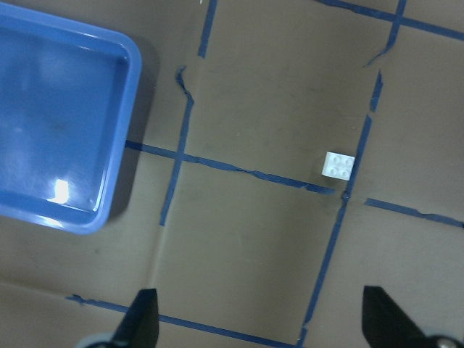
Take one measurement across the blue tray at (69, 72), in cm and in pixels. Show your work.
True size ≈ 26.4 cm
Edge pixels: (29, 221), (74, 21)
Size in pixels = √((74 − 29)² + (221 − 21)²) = 205 px
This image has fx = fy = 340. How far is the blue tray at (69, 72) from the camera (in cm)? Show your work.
Depth = focal length × true size ÷ size in pixels = 340 × 26.4 ÷ 205 = 43.8 cm
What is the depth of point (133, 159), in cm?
45.8
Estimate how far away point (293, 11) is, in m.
0.431
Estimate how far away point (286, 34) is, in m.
0.435
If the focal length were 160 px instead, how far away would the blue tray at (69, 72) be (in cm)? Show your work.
Depth = focal length × true size ÷ size in pixels = 160 × 26.4 ÷ 205 = 20.6 cm
